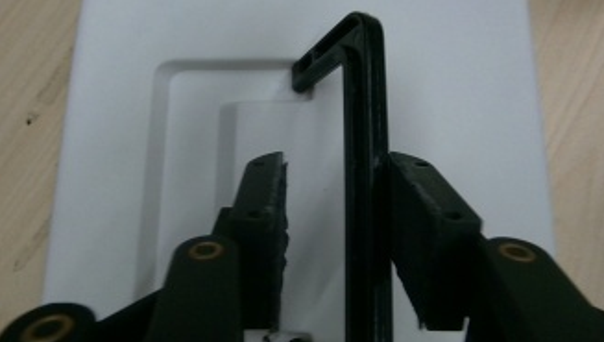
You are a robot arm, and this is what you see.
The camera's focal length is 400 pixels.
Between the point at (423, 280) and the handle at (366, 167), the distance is 26 mm.
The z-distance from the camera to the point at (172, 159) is 146 mm.
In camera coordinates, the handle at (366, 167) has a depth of 87 mm.
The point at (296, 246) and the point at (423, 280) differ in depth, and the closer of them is the point at (423, 280).
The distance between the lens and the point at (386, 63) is 146 mm.
